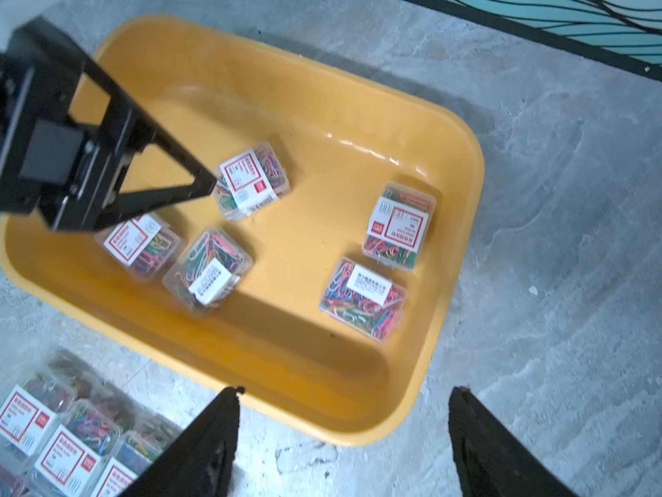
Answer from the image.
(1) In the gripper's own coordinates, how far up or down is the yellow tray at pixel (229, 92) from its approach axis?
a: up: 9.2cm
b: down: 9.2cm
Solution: a: up: 9.2cm
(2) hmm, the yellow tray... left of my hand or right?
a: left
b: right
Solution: a: left
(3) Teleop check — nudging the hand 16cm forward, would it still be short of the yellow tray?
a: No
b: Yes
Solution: b: Yes
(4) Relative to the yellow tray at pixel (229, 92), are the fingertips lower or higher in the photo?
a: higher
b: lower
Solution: b: lower
